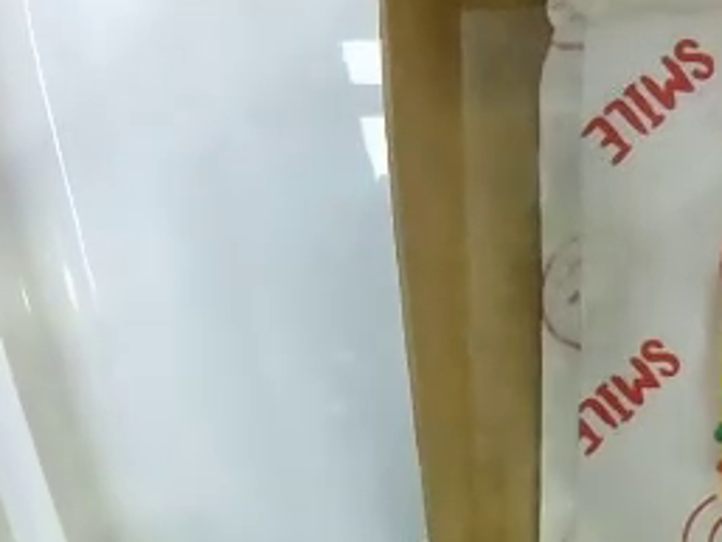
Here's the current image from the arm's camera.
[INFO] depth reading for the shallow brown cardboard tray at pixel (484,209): 0.141 m.
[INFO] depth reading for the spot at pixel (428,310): 0.132 m.
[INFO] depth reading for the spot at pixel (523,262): 0.143 m.
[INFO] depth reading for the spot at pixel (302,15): 0.135 m.
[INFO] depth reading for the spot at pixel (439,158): 0.132 m.
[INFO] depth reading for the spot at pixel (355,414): 0.148 m.
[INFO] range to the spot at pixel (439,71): 0.131 m.
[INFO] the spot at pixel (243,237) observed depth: 0.143 m.
